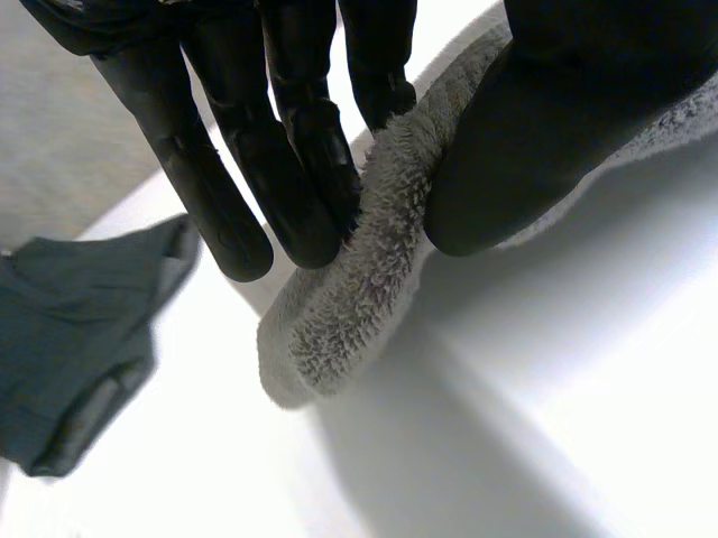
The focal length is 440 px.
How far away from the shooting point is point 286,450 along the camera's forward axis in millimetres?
259

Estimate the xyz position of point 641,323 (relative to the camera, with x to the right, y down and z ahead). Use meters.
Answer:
(0.134, 0.024, 0.209)

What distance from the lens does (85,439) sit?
343 millimetres

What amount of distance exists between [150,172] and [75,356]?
43.2 cm

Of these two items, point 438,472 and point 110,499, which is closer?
point 438,472

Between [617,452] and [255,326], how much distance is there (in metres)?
0.251

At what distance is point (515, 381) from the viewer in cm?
22.0

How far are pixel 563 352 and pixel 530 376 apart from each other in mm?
20

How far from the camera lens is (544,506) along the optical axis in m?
0.183

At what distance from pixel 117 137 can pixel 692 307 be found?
2.455ft

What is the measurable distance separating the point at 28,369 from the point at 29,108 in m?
0.430

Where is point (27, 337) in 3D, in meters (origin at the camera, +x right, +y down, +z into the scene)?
(-0.296, 0.058, 0.388)

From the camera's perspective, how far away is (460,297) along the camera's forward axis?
26.7cm

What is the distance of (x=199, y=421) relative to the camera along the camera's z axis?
30.8cm

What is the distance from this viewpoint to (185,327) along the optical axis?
0.389m

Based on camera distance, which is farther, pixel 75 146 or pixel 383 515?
pixel 75 146

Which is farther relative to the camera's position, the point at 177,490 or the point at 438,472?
the point at 177,490

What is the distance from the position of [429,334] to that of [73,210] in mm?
672

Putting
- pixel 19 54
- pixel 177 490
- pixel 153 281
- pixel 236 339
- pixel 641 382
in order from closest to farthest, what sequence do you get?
pixel 641 382, pixel 177 490, pixel 236 339, pixel 153 281, pixel 19 54

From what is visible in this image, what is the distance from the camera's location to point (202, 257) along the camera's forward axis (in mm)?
453

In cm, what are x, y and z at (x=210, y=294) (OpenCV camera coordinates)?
(-13.8, 2.0, 40.4)

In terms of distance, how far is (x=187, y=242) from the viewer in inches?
18.40

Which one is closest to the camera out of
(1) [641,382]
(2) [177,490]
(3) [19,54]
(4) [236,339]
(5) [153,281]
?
(1) [641,382]
